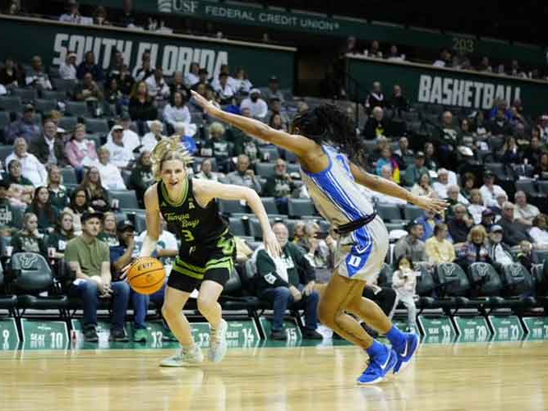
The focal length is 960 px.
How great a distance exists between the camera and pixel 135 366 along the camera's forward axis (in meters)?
7.85

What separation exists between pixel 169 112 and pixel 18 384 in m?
11.3

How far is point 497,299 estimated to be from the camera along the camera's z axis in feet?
47.1

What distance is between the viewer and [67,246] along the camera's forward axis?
36.6 ft

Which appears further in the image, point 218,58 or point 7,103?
point 218,58

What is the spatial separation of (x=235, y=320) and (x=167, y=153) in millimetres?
5277

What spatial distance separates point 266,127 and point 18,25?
14452mm

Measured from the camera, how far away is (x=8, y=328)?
1055 centimetres

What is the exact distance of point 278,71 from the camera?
23.0m

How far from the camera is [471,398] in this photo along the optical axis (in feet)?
19.3

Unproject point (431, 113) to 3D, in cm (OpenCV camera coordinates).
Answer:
(386, -224, 2344)

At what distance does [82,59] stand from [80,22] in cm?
80

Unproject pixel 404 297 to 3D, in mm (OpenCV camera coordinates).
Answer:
(1797, 1261, 13187)

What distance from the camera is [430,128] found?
22.4m

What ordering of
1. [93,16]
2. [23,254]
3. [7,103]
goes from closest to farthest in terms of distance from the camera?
[23,254], [7,103], [93,16]

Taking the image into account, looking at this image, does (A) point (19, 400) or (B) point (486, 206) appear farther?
(B) point (486, 206)

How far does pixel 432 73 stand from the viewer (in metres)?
25.4

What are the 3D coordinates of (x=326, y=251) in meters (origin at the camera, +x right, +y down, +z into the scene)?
(0.74, 0.64, 13.49)

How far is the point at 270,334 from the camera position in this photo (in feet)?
39.9

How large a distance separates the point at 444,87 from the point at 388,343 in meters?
15.3

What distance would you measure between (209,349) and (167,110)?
978 cm

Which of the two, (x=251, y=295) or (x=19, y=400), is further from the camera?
(x=251, y=295)

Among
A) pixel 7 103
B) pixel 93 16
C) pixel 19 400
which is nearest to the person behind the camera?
pixel 19 400
